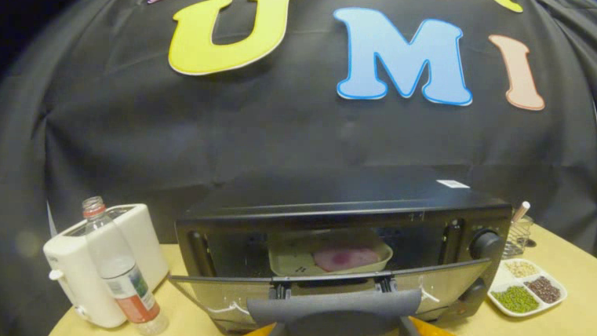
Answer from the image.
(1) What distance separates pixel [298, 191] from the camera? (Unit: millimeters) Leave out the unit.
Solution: 293
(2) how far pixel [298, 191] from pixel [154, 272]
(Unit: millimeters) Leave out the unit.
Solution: 379
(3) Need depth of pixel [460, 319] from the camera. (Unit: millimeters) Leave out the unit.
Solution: 244
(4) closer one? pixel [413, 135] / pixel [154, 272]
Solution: pixel [154, 272]
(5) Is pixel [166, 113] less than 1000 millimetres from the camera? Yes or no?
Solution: yes
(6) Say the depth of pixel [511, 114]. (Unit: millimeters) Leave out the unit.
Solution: 533
